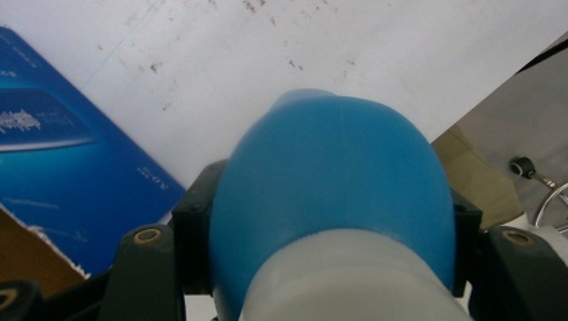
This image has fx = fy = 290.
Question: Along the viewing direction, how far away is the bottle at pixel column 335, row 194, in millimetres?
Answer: The bottle at pixel column 335, row 194 sits 68mm from the camera.

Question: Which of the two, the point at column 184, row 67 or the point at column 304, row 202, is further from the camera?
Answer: Seen from the camera, of the point at column 184, row 67 and the point at column 304, row 202 the further one is the point at column 184, row 67.

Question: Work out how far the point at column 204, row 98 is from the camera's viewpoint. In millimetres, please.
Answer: The point at column 204, row 98 appears at a camera distance of 307mm.

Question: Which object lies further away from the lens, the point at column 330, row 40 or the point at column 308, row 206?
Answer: Between the point at column 330, row 40 and the point at column 308, row 206, the one lying at greater depth is the point at column 330, row 40.

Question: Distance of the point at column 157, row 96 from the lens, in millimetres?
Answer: The point at column 157, row 96 is at a depth of 308mm.

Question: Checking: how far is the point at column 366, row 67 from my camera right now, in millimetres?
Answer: The point at column 366, row 67 is at a depth of 296mm.

